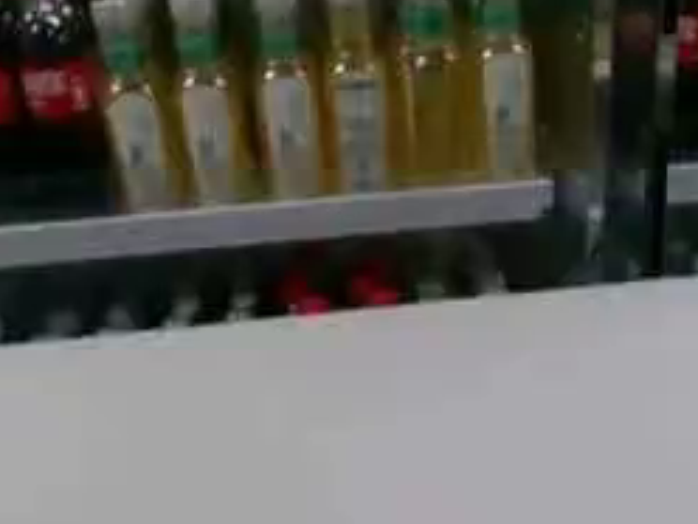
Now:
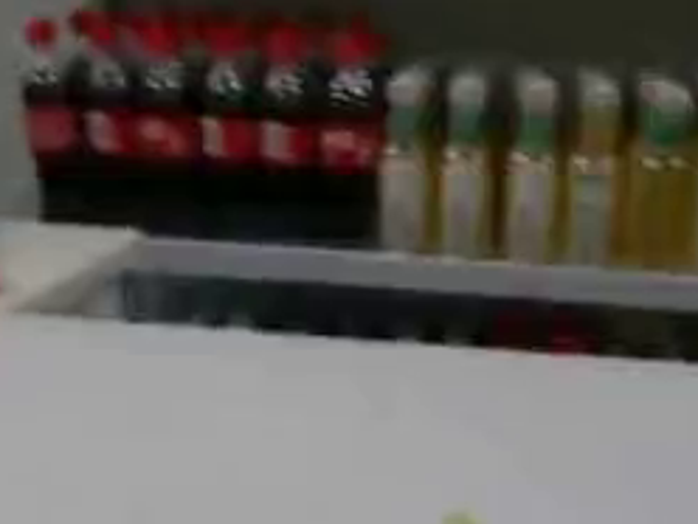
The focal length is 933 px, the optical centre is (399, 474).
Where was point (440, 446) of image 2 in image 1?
[149, 487]
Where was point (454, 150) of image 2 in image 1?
[189, 76]
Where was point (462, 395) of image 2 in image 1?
[190, 397]
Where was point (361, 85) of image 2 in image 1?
[59, 13]
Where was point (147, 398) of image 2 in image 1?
out of view
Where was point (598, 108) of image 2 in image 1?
[343, 2]
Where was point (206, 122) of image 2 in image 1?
out of view
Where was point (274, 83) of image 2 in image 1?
out of view
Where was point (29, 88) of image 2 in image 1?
out of view
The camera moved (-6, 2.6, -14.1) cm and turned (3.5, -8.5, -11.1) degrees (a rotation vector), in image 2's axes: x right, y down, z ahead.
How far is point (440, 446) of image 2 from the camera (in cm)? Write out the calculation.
Match in image 1: (149, 487)
Lens distortion: small
Without the rotation = (149, 487) rotated by (-3.5, 8.5, 11.1) degrees = (288, 509)
Shift in x = 288 - 440 = -152 px
Pixels from centre = 288 - 399 = -111 px
Depth = (focal length × move right - pixels from centre × move ahead) / shift = (933 × (-6) - (-111) × (-14.1)) / (-152) = (-5598 - 1565.1) / (-152) = -7163.1 / (-152) = 47.1 cm
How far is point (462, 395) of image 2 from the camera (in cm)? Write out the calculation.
Match in image 1: (190, 397)
Lens distortion: small
Without the rotation = (190, 397) rotated by (-3.5, 8.5, 11.1) degrees = (344, 430)
Shift in x = 344 - 462 = -118 px
Pixels from centre = 344 - 399 = -55 px
Depth = (focal length × move right - pixels from centre × move ahead) / shift = (933 × (-6) - (-55) × (-14.1)) / (-118) = (-5598 - 775.5) / (-118) = -6373.5 / (-118) = 54.0 cm
